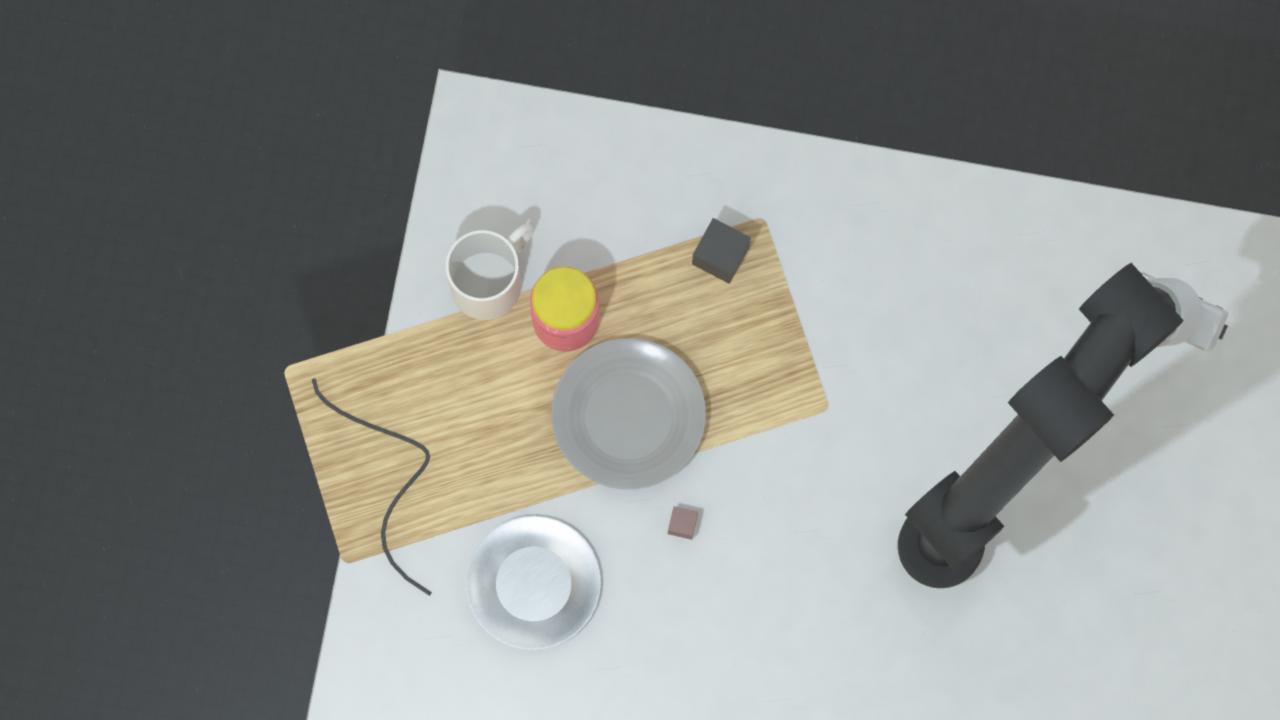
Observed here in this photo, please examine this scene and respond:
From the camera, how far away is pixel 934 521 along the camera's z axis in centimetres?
354.1

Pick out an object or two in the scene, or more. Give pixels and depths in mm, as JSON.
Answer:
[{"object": "plate", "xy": [628, 413], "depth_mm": 3773}]

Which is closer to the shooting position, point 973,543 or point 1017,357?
point 973,543

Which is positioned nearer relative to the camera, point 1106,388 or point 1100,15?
point 1106,388

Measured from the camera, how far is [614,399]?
3.776 meters

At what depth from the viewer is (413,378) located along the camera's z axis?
3.785 m

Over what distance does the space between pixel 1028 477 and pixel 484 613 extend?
2.175ft

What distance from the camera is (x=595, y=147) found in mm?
3844

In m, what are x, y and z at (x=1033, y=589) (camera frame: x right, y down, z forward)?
(0.439, 0.256, 3.737)

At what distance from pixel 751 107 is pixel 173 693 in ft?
3.578

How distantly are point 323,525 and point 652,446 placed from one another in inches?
29.80

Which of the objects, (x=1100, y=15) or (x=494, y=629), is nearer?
(x=494, y=629)

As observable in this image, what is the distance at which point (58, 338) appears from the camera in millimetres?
4430

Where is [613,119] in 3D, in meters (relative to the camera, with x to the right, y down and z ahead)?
(-0.030, -0.277, 3.851)

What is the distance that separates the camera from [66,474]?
4.392 m

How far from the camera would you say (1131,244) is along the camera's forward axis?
150.40 inches

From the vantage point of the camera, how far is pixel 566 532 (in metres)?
3.736

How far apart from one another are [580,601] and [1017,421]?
0.604 m
